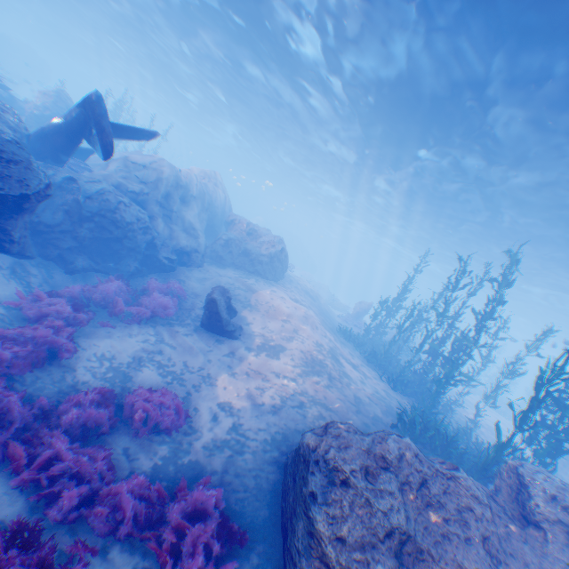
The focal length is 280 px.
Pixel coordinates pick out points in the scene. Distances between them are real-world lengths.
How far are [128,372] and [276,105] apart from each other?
22.9 metres

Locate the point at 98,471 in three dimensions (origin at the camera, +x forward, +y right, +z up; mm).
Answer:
(5141, -3366, -3382)

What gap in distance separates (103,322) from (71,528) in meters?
6.02

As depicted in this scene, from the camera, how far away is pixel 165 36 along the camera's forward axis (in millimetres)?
22344

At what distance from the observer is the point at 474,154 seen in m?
15.5

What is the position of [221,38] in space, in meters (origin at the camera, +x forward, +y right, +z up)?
(18.36, -4.04, 15.86)

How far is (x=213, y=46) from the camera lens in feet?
65.0

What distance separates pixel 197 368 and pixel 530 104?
51.8 ft

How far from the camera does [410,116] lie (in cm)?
1548

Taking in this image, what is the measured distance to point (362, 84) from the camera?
599 inches

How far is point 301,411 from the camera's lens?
8.41 m

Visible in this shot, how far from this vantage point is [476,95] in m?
12.0

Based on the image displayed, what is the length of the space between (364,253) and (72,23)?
65783 millimetres

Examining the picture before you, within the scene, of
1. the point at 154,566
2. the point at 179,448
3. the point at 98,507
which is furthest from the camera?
the point at 179,448

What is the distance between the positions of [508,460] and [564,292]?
93.6 feet

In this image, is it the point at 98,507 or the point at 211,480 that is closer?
the point at 98,507

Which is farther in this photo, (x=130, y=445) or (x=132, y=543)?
(x=130, y=445)

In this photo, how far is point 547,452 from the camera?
28.6 feet

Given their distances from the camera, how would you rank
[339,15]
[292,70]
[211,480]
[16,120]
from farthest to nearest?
[292,70]
[339,15]
[16,120]
[211,480]

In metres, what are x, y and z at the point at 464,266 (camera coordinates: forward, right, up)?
(13.32, 8.43, 0.85)

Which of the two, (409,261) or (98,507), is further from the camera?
(409,261)

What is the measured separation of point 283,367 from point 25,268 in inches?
373

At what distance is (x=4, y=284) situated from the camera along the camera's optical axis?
859cm
